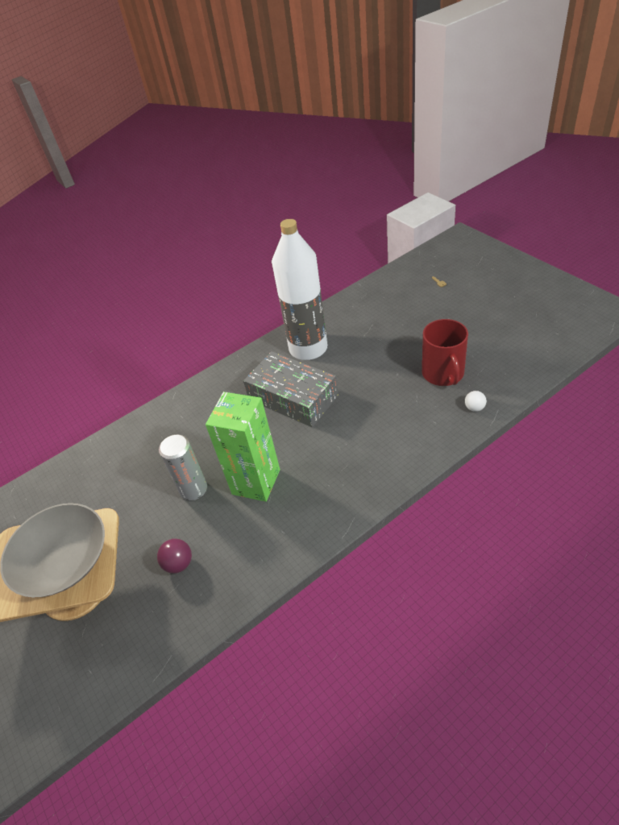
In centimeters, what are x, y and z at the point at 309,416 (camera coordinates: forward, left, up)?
(117.1, 0.1, -0.9)

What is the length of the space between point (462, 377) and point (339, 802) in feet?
3.531

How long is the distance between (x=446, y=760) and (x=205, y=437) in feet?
3.363

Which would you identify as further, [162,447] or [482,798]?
[482,798]

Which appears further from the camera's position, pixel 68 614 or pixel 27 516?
pixel 27 516

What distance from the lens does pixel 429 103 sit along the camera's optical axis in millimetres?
2887

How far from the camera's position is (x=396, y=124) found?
13.011ft

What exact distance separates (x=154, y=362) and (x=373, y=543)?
131.2 cm

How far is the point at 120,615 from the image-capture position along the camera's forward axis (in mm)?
971

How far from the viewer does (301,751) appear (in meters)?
1.545

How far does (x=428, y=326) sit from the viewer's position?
1200 mm

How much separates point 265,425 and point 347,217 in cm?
250.6

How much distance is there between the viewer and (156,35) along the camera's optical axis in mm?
4319

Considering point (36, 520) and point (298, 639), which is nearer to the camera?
point (36, 520)

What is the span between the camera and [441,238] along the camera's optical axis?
157.9 cm

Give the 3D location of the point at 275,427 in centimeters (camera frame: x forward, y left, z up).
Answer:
(120.5, 6.9, -3.0)

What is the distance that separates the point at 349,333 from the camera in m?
1.370
